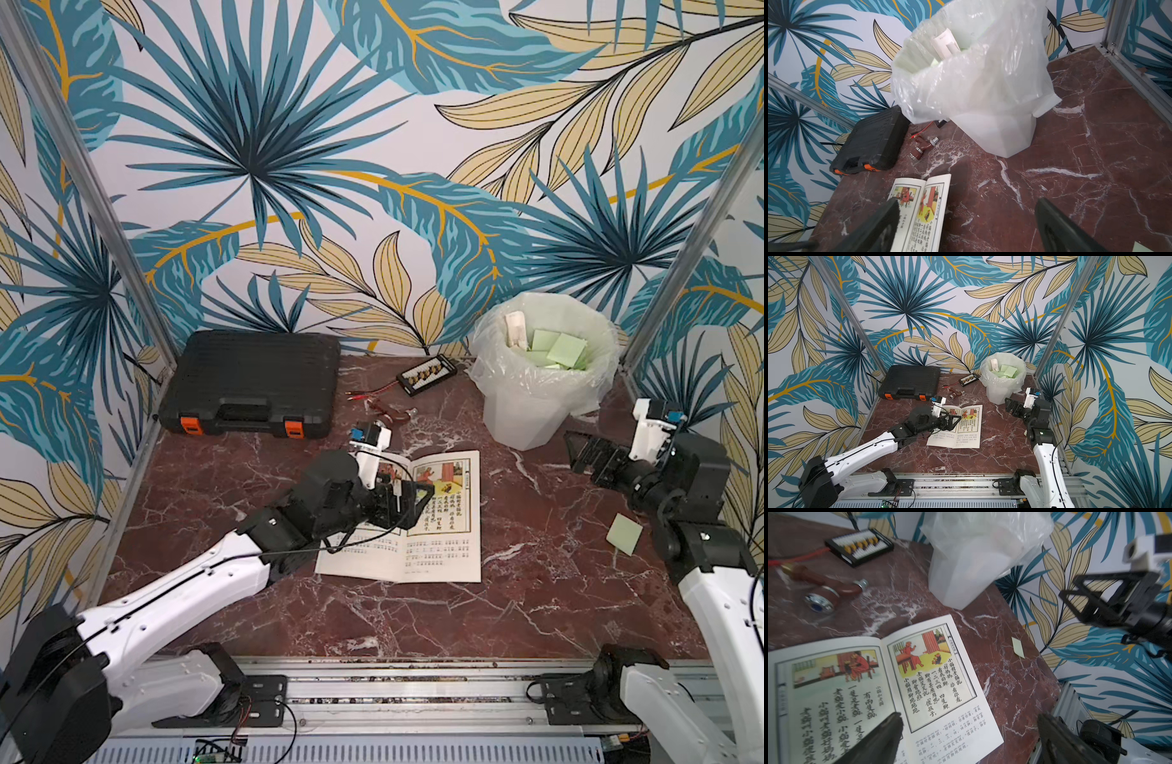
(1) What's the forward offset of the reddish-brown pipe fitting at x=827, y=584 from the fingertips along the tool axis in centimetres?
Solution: ~21.5 cm
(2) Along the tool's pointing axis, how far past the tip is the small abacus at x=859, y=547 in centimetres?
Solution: ~34.1 cm
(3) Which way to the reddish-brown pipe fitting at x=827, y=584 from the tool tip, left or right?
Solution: left
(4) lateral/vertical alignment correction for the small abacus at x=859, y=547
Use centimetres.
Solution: 26.8 cm left and 11.7 cm up
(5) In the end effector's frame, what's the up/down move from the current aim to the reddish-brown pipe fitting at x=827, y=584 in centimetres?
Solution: 5.2 cm up
